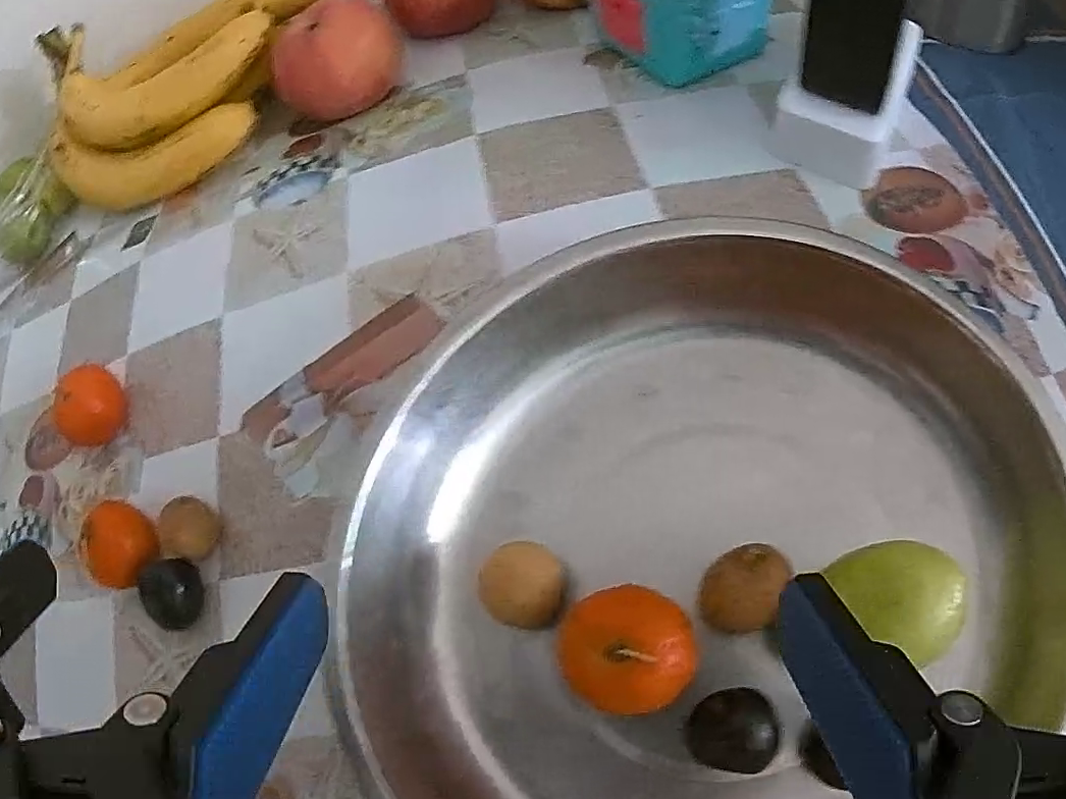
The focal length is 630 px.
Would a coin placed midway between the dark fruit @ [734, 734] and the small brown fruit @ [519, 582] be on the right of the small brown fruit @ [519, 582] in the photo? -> yes
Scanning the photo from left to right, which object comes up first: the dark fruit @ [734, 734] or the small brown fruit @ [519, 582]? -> the small brown fruit
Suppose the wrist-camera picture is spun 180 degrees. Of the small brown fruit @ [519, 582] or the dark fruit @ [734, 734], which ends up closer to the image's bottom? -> the small brown fruit
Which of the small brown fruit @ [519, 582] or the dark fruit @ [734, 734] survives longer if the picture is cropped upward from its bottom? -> the small brown fruit
